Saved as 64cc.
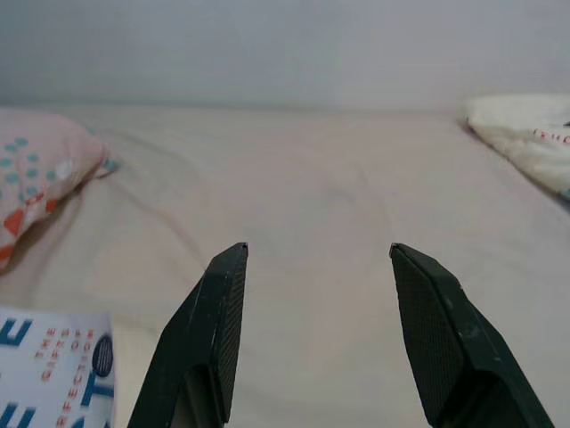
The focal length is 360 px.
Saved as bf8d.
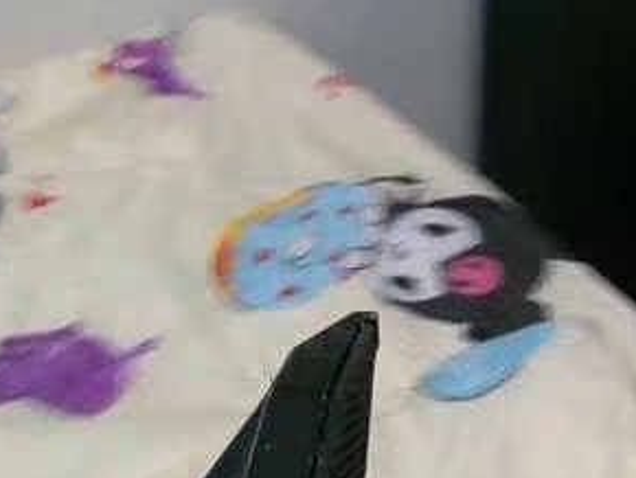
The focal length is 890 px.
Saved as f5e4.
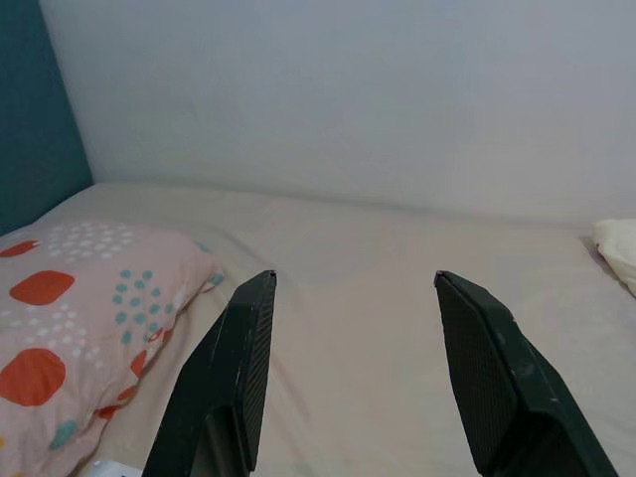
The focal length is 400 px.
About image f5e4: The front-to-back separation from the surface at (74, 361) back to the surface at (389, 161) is 46.4 cm.
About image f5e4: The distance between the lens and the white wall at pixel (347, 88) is 83.1 cm.
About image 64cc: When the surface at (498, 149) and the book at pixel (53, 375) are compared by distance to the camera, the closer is the book at pixel (53, 375).
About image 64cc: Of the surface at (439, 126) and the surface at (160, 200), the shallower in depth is the surface at (160, 200).
